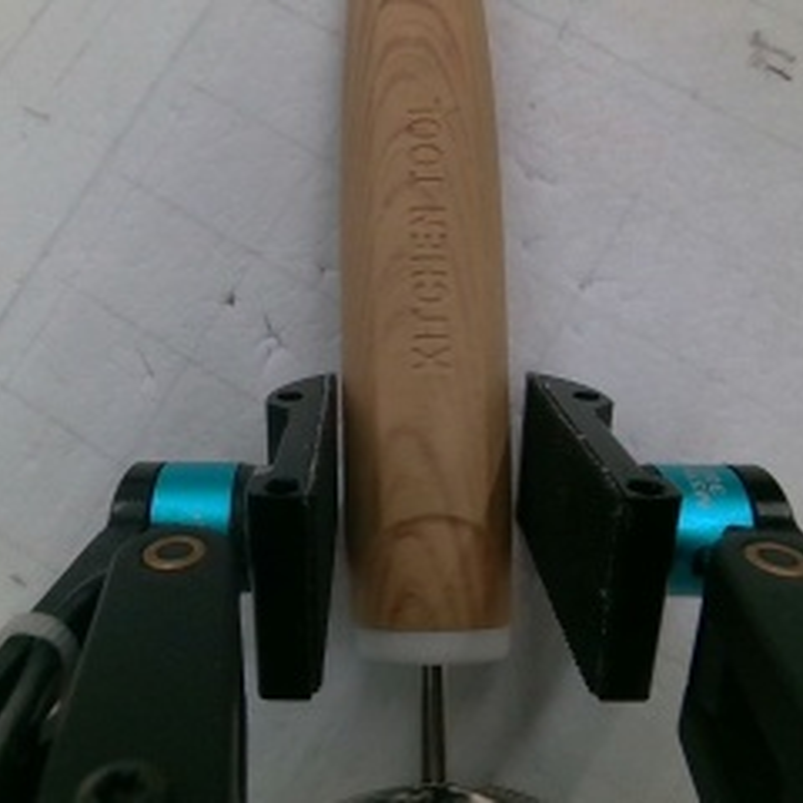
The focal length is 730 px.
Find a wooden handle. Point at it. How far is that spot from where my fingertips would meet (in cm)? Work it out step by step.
Where the fingertips would meet: pixel (427, 443), depth ≈ 11.2 cm
Wooden handle: pixel (423, 239), depth ≈ 9.2 cm
Forward = object depth - fingertip depth = 9.2 - 11.2 = -2.0 cm
Right of the fingertips ≈ -0.2 cm
Down from the fingertips ≈ -2.7 cm
Total distance = sqrt(forward^2 + right^2 + down^2) = sqrt((-2.0)^2 + (-0.2)^2 + (-2.7)^2) = 3.4 cm
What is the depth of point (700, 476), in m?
0.07
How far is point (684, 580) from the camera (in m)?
0.07
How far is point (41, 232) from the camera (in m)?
0.12
